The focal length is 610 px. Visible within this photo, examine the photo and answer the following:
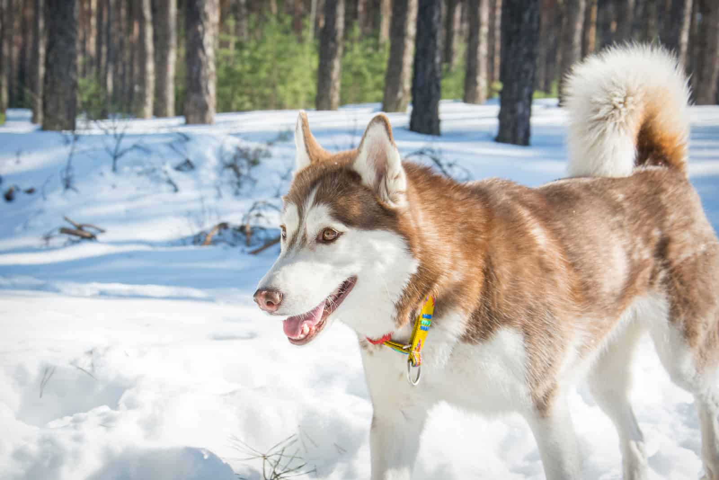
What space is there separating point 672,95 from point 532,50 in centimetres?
590

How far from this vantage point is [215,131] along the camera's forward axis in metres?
9.33

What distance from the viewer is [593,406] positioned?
3.19 metres

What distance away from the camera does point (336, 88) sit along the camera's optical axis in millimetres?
13422

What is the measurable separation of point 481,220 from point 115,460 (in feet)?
5.12

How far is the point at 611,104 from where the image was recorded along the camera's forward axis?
2.70 metres

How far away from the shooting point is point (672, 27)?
43.2ft

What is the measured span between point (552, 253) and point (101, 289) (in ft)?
12.2

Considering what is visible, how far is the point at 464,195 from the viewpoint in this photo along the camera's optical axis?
6.97 feet

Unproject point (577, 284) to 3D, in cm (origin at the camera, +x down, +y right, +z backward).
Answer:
(16, 78, -216)

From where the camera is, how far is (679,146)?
2.80 m

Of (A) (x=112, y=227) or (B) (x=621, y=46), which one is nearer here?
(B) (x=621, y=46)

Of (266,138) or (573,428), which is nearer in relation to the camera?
(573,428)

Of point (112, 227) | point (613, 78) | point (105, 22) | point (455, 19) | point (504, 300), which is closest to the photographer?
point (504, 300)

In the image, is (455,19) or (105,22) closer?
(455,19)

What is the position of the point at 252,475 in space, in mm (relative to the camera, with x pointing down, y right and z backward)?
(893, -407, -2307)

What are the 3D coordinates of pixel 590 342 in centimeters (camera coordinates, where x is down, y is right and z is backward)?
(38, 85, -225)

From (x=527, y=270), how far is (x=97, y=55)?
24255 mm

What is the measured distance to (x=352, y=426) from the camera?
8.77 feet

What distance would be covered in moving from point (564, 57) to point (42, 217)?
1529cm

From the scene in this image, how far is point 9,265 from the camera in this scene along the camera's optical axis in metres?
5.30

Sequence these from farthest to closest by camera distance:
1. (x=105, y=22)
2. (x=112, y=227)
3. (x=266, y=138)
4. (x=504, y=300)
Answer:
(x=105, y=22), (x=266, y=138), (x=112, y=227), (x=504, y=300)

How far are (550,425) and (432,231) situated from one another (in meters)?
0.74
